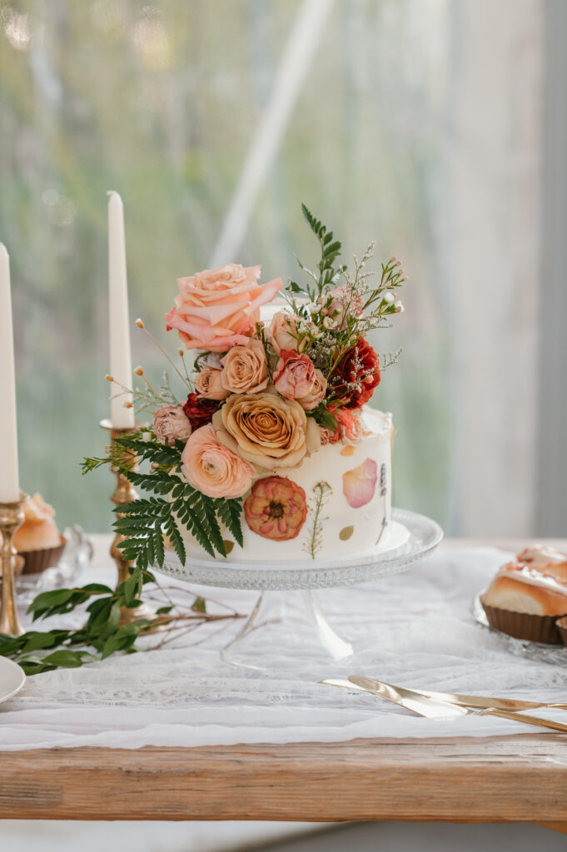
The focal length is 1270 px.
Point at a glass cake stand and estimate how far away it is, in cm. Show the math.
Pixel: (295, 601)
Edge pixels: (221, 651), (441, 537)
Apparent span = sqrt((441 - 221)^2 + (651 - 537)^2) = 248 px
Actual span ≈ 22.3 cm
Distance from the camera = focal length * actual span / apparent span = 1270 * 22.3 / 248 = 114.2 cm
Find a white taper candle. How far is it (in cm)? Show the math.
Pixel: (118, 317)
Edge pixels: (115, 192), (121, 428)
Apparent span = sqrt((121 - 115)^2 + (428 - 192)^2) = 236 px
Actual span ≈ 22.3 cm
Distance from the camera = focal length * actual span / apparent span = 1270 * 22.3 / 236 = 120.0 cm
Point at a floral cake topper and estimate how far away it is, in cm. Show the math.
Pixel: (255, 399)
Edge pixels: (137, 563), (373, 244)
Apparent span = sqrt((373 - 137)^2 + (563 - 244)^2) = 397 px
Actual span ≈ 33.5 cm
Distance from the camera = focal length * actual span / apparent span = 1270 * 33.5 / 397 = 107.2 cm
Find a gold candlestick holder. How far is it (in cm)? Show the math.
Pixel: (116, 552)
Edge pixels: (109, 420), (133, 621)
Apparent span = sqrt((133 - 109)^2 + (621 - 420)^2) = 202 px
Actual span ≈ 19.7 cm
Distance from the camera = focal length * actual span / apparent span = 1270 * 19.7 / 202 = 123.9 cm
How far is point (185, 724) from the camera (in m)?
1.02
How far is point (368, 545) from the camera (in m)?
1.14
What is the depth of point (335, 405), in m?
1.09
